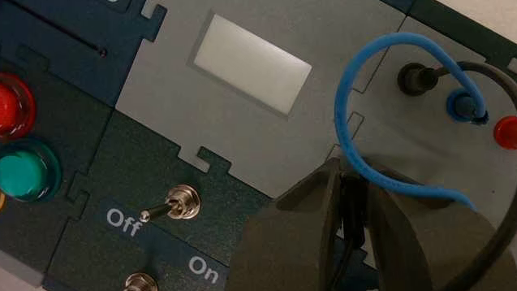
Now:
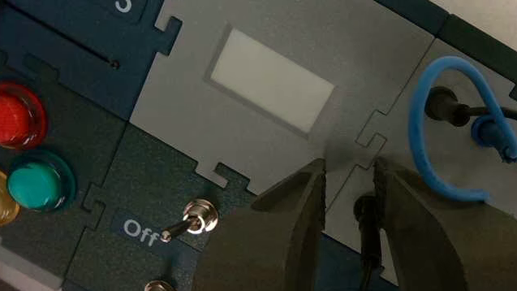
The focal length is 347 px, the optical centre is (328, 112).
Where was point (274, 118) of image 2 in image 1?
[254, 100]
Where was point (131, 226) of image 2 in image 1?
[114, 215]
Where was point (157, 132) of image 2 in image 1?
[142, 118]
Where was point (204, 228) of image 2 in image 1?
[185, 213]
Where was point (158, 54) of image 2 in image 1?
[144, 40]
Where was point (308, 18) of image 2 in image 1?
[285, 1]
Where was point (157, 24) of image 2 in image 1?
[144, 12]
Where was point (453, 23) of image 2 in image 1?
[422, 1]
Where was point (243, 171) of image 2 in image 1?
[225, 155]
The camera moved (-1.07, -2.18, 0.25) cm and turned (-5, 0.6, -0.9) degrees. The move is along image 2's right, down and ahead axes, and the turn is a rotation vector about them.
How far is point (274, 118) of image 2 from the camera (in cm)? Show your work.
Same point in image 1: (254, 100)
Lens distortion: small
Without the rotation = (254, 100) rotated by (5, -0.6, 0.9) degrees = (250, 68)
Shift in y = 68 - 118 = -50 px
Pixels from centre = 68 - 112 = -44 px
Depth = (focal length × move down - pixels from centre × move ahead) / shift = (347 × (-2.18) - (-44) × 0.25) / (-50) = (-756.46 - (-11)) / (-50) = -745.46 / (-50) = 14.9 cm
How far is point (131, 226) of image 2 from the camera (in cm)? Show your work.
Same point in image 1: (114, 215)
Lens distortion: small
Without the rotation = (114, 215) rotated by (5, -0.6, 0.9) degrees = (112, 180)
Shift in y = 180 - 226 = -46 px
Pixels from centre = 180 - 112 = 68 px
Depth = (focal length × move down - pixels from centre × move ahead) / shift = (347 × (-2.18) - 68 × 0.25) / (-46) = (-756.46 - 17) / (-46) = -773.46 / (-46) = 16.8 cm
